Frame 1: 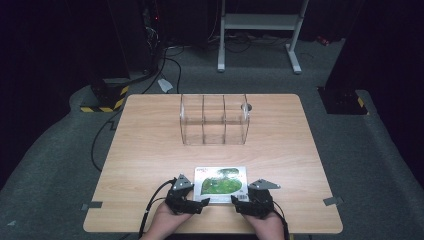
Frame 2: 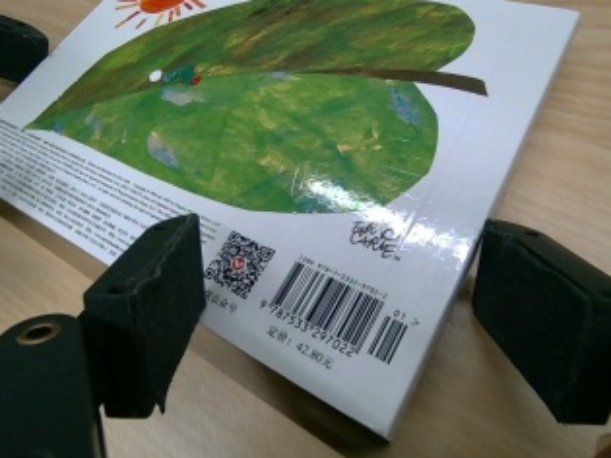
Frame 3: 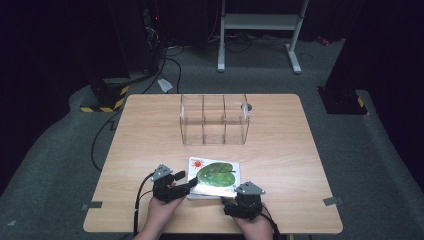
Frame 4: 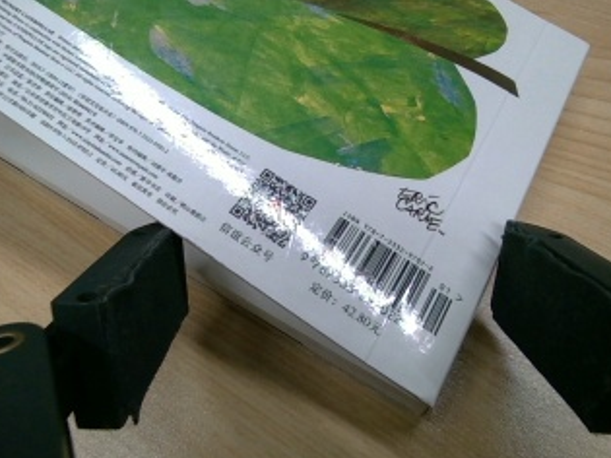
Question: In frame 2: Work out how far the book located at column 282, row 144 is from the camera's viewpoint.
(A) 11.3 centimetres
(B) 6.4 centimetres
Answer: (A)

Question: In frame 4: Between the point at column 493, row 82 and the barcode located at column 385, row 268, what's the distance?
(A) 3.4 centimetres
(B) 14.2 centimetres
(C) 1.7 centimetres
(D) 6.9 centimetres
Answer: (D)

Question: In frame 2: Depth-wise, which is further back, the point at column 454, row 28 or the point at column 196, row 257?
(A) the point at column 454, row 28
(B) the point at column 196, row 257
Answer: (A)

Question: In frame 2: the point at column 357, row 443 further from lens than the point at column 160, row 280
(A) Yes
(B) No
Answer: (A)

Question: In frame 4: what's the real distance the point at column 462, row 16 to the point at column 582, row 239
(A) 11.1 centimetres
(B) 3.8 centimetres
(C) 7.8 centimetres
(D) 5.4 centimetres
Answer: (C)

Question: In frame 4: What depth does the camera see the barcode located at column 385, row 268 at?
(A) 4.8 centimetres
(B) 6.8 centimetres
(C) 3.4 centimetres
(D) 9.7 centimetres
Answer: (D)

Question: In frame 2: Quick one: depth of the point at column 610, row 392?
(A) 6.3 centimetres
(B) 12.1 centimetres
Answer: (A)

